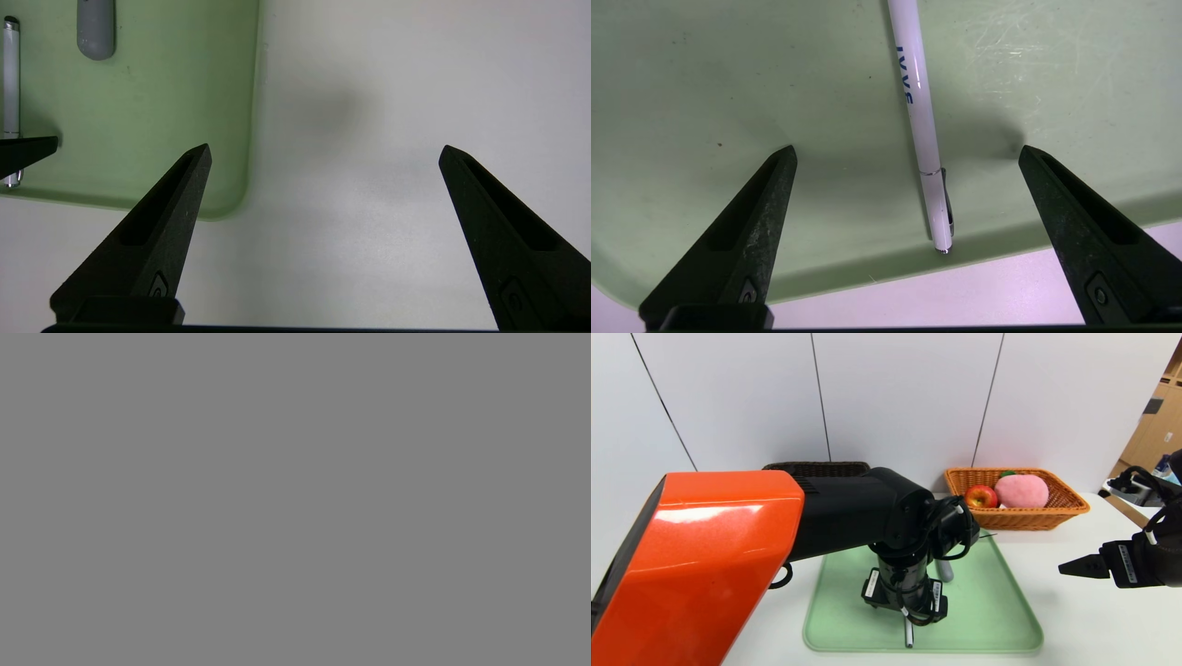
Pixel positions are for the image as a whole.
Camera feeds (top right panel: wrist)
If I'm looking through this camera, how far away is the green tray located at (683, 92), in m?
0.112 m

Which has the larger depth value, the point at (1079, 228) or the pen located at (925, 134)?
the pen located at (925, 134)

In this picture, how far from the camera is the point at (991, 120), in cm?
12.0 cm

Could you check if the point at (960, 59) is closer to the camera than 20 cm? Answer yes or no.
yes

